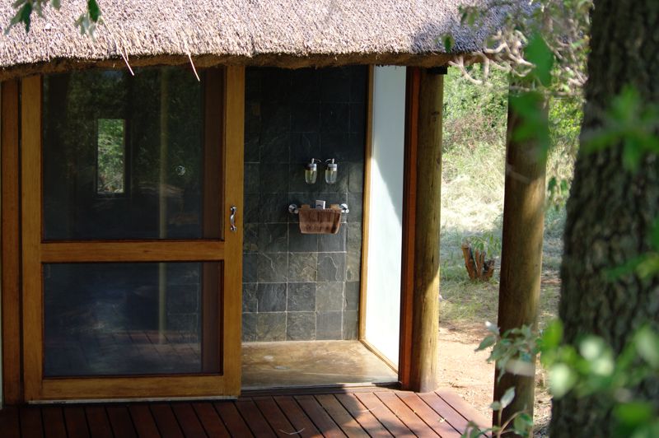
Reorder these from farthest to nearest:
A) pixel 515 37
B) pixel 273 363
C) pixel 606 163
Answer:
pixel 273 363 → pixel 515 37 → pixel 606 163

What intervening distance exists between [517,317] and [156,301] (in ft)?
6.06

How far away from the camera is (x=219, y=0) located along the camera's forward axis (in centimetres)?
418

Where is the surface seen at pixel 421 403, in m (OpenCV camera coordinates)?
(0.49, 0.99, 4.83)

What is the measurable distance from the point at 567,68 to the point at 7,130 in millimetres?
2843

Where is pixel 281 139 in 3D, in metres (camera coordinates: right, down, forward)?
(-0.32, -0.53, 5.93)

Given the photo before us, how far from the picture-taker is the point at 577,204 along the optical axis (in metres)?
1.28

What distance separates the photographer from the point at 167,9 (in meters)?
4.05

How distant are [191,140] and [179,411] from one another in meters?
1.37

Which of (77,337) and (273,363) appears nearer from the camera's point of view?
(77,337)

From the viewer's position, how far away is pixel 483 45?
161 inches

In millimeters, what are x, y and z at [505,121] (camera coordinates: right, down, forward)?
(2095, -1163, 10688)

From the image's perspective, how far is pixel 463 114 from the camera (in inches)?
429

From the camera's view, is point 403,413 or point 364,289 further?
point 364,289

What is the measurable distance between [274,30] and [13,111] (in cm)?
134

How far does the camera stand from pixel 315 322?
243 inches

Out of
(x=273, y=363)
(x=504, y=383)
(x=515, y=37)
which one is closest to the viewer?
(x=515, y=37)

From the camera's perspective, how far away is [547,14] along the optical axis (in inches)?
107

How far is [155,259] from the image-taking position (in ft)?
14.8

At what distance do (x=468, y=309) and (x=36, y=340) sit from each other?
397 cm

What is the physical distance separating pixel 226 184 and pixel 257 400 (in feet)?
3.85

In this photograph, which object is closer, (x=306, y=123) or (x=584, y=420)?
(x=584, y=420)

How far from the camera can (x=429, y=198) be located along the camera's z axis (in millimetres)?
4879
